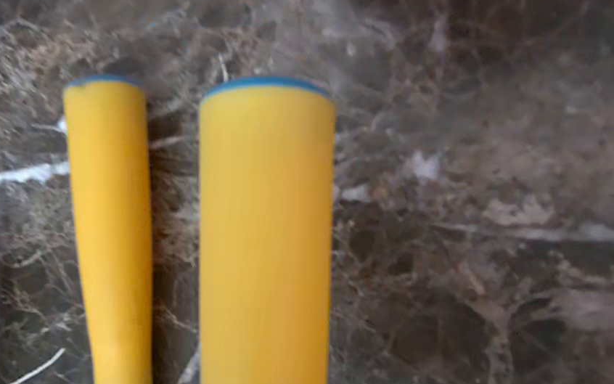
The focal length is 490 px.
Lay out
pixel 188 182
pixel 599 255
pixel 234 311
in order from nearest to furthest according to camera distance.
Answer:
1. pixel 234 311
2. pixel 599 255
3. pixel 188 182

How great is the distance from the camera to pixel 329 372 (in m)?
0.14

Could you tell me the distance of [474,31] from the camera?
0.14 meters

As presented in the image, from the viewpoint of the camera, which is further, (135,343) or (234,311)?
(135,343)

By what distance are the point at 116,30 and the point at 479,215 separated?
0.13 m

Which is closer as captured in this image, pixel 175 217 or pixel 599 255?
pixel 599 255

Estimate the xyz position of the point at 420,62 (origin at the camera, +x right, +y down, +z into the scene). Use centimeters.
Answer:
(3.0, -3.3, 14.5)

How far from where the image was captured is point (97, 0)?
172 mm

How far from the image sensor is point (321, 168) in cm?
7.8

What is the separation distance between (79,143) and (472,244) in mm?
117

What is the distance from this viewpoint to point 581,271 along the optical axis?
132 millimetres

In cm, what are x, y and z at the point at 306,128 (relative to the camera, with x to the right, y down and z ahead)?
(-0.1, -0.9, 7.6)

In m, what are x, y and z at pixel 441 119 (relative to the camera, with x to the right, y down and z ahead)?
(0.036, -0.018, 0.142)

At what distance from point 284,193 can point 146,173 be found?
92mm

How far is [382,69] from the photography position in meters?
0.15

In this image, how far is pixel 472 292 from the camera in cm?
13.7

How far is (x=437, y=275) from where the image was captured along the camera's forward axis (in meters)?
0.14

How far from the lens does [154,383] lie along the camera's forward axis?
0.16m

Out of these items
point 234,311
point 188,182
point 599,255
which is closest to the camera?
point 234,311

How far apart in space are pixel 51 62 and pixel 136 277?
8.7 centimetres

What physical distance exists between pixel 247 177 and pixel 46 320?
140mm

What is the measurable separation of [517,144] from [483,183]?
0.040 feet
